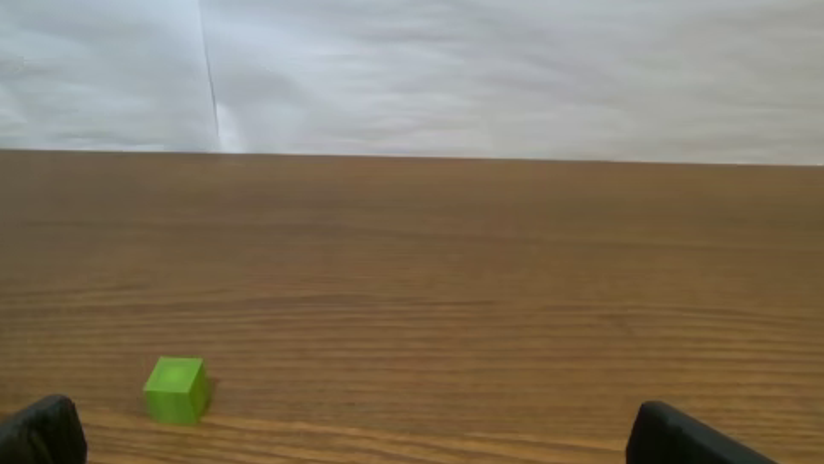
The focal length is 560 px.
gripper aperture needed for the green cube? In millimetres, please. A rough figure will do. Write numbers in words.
Thirty-seven millimetres.
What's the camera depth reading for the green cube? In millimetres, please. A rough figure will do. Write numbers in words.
Three hundred six millimetres.
